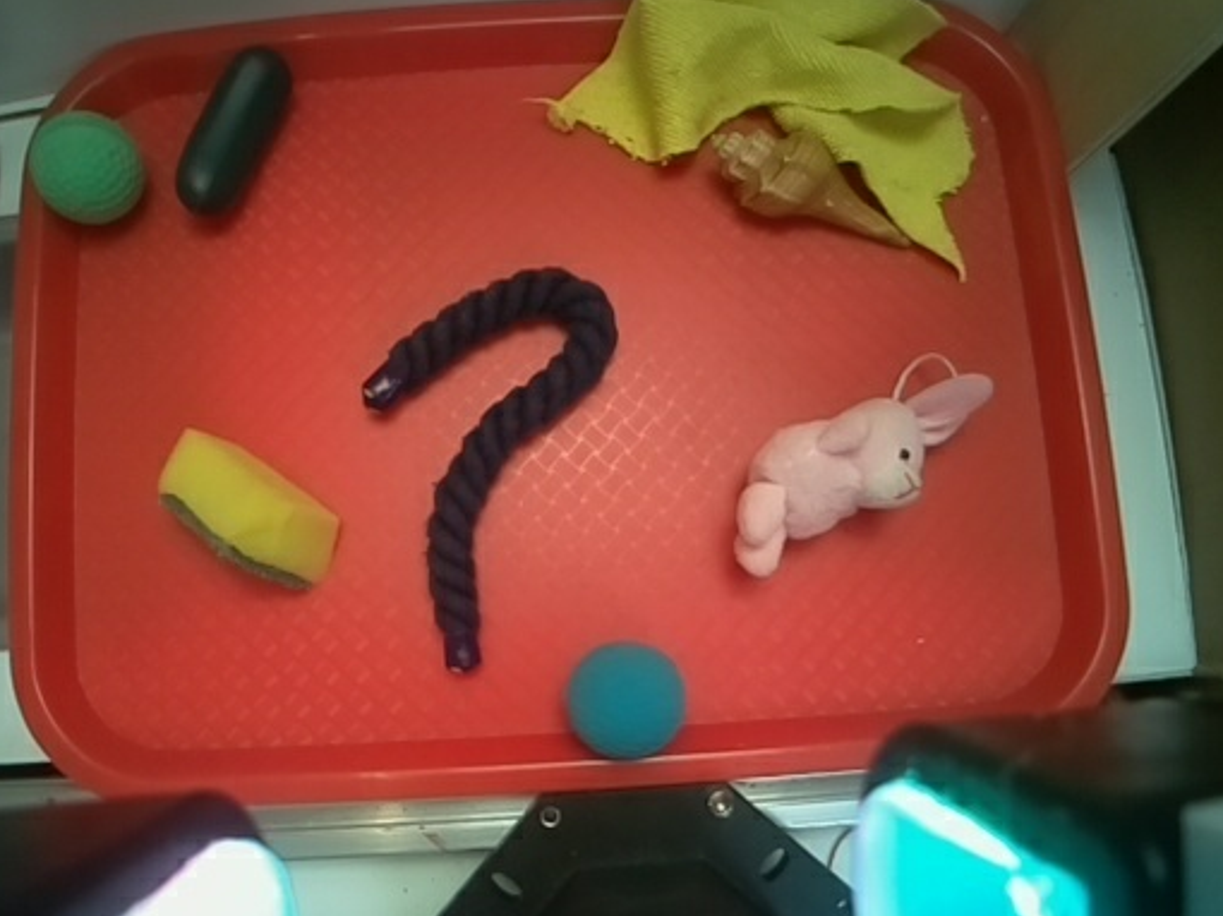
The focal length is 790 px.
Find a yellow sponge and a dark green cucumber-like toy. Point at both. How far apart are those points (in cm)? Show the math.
Yellow sponge: pixel (248, 511), depth ≈ 26.2 cm
Dark green cucumber-like toy: pixel (231, 125), depth ≈ 28.8 cm
Offset in the image plane ≈ 15.0 cm
Depth offset = 28.8 − 26.2 = 2.6 cm
Distance = √(offset in the image plane² + depth offset²) = √(15.0² + 2.6²) = 15.2 cm
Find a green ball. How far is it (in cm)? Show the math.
Pixel: (82, 166)
Edges: (29, 167), (145, 167)
Apparent size = 145 − 29 = 116 px
Actual size ≈ 4.1 cm
Depth = focal length × actual size ÷ apparent size = 790 × 4.1 ÷ 116 = 27.9 cm
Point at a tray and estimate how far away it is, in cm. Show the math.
Pixel: (118, 672)
Edges: (13, 426), (1093, 365)
Apparent size = √((1093 − 13)² + (426 − 365)²) = 1082 px
Actual size ≈ 40.4 cm
Depth = focal length × actual size ÷ apparent size = 790 × 40.4 ÷ 1082 = 29.5 cm
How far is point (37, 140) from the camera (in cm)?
27.8
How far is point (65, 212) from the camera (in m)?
0.285
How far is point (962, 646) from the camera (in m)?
0.294
